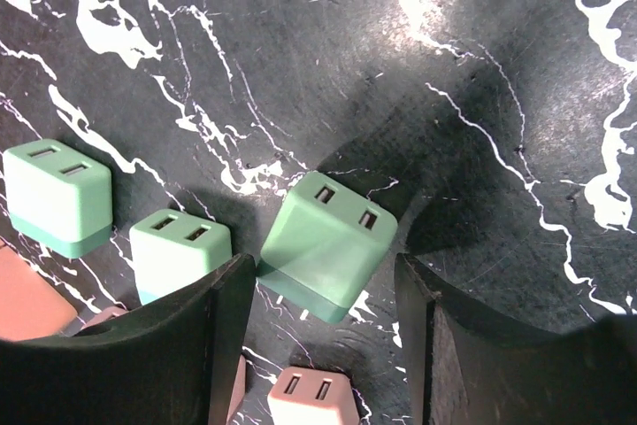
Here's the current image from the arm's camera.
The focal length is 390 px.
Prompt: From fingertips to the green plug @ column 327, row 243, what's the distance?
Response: Close to 1.9 cm.

